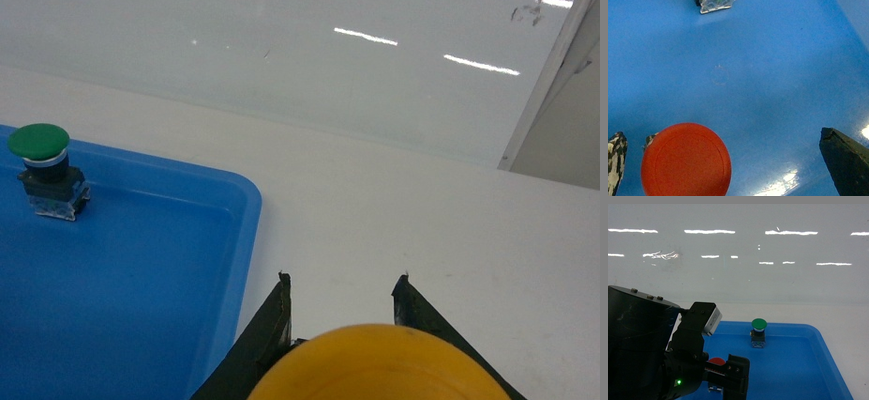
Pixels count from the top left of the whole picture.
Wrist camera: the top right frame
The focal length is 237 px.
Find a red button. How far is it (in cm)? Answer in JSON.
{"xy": [686, 170], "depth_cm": 9.5}
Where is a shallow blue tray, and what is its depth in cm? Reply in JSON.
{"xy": [787, 58], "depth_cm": 22.0}
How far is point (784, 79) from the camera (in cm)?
21.1
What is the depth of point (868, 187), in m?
0.074
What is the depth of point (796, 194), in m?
0.178
